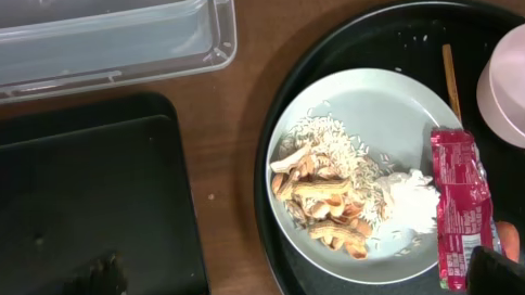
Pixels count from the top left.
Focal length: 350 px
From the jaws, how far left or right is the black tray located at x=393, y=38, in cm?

9.4 to the right

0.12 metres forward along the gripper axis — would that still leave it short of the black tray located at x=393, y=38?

yes

